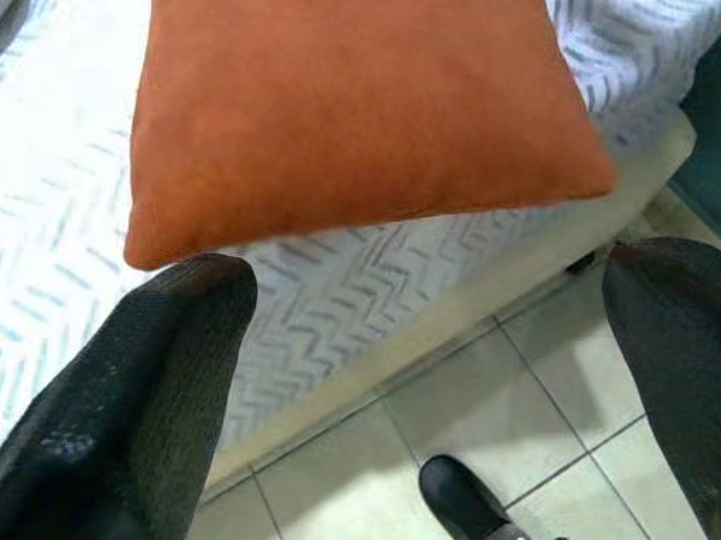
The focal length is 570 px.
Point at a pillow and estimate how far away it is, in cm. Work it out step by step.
Pixel: (355, 65)
Opposite edges: (142, 77), (571, 77)
Span in pixels = 571 - 142 = 429 px
True span: about 21.7 cm
Distance = focal length * true span / span in pixels = 570 * 21.7 / 429 = 28.8 cm
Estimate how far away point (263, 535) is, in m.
0.688
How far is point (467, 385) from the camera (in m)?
0.740
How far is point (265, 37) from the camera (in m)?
0.268
